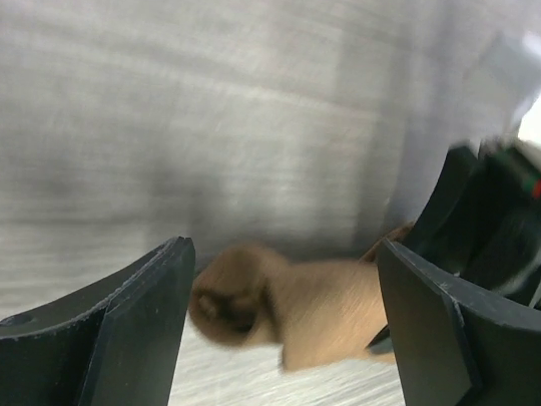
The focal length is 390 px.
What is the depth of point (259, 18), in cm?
17.4
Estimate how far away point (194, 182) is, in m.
0.172
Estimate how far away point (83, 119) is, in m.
0.141
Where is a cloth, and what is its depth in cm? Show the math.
Location: (254, 298)
Opposite edges: (284, 257), (294, 370)
Apparent size = √((294 − 284)² + (370 − 257)²) = 113 px
Real size ≈ 5.1 cm
Depth = focal length × real size / apparent size = 390 × 5.1 / 113 = 17.6 cm
